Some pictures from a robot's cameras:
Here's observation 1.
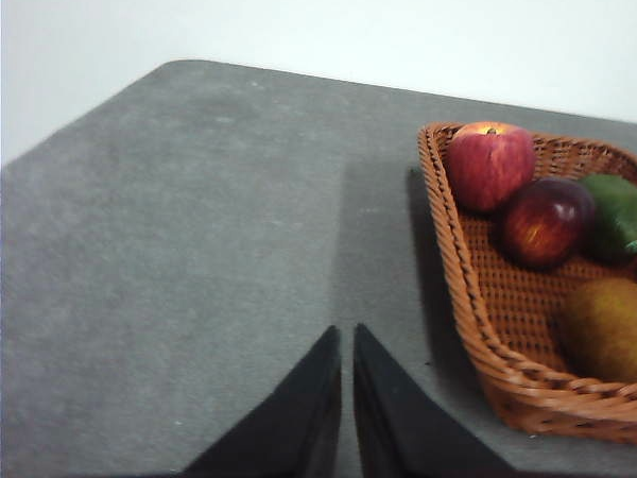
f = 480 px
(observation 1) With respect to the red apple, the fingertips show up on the left side of the frame.
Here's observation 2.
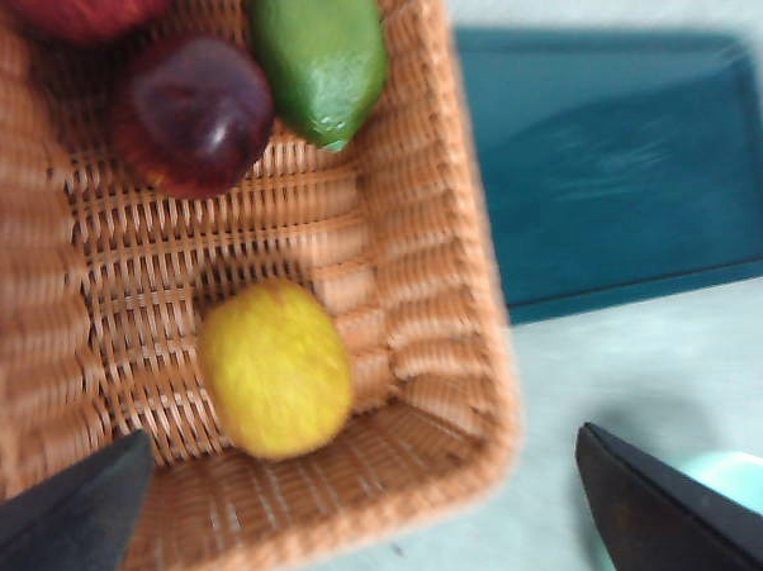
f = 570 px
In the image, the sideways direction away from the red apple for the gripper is right.
